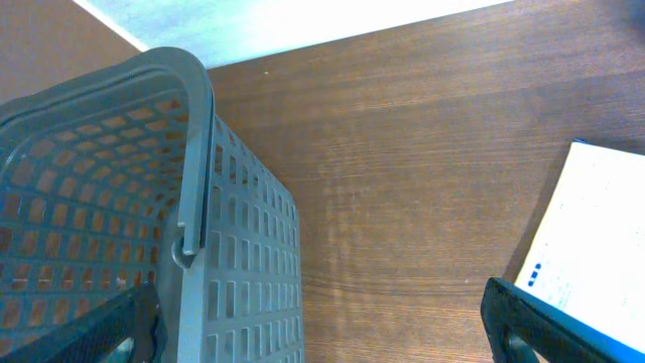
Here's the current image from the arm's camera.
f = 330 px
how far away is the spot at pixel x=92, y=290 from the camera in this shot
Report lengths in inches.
16 in.
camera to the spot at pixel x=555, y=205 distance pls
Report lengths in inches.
15 in.
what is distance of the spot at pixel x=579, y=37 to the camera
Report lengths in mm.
434 mm.
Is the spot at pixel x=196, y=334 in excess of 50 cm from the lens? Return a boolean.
False
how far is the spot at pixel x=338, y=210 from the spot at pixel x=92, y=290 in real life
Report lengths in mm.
336 mm.
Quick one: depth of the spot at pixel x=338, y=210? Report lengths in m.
0.48 m.
